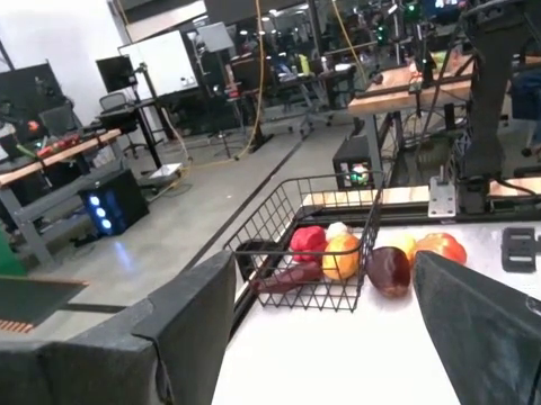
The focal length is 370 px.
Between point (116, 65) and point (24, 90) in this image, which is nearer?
point (116, 65)

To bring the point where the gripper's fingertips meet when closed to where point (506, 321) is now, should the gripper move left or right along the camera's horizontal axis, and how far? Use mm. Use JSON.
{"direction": "right", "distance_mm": 27}

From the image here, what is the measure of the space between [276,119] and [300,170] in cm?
170.7

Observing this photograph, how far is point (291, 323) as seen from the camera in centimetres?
55.7

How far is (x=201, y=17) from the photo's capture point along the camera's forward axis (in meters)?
4.666

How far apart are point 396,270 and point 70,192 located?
3.183 meters

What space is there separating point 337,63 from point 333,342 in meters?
3.974

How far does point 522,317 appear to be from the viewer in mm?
63

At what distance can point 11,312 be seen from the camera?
2497 millimetres

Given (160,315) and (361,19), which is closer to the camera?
(160,315)

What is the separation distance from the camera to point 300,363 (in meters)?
0.485

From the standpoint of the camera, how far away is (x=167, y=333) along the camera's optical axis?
0.205 feet

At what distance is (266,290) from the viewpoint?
619 millimetres

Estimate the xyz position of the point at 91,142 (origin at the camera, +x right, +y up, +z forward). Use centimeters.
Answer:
(-155.0, 52.5, 326.0)

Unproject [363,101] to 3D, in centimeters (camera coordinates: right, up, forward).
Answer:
(48.8, 52.7, 188.6)

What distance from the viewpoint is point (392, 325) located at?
49.7 cm

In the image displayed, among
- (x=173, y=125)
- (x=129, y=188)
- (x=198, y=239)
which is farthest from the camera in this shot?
(x=173, y=125)

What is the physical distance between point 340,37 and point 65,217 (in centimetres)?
334.3

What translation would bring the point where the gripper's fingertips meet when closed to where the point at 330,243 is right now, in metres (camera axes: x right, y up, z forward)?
(0.086, -0.049, 0.504)

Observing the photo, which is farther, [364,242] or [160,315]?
[364,242]

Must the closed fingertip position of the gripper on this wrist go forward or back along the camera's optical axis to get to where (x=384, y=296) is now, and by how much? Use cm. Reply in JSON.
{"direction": "forward", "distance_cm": 44.2}

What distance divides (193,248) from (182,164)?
1.864 metres

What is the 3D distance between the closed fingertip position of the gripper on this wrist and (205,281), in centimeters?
4.0

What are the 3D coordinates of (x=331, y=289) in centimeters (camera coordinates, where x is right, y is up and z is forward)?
(10.3, -14.5, 60.0)

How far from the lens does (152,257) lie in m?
2.702

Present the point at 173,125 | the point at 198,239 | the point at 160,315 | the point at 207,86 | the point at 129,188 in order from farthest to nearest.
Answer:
the point at 173,125, the point at 207,86, the point at 129,188, the point at 198,239, the point at 160,315

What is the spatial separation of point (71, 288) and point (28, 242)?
0.606 meters
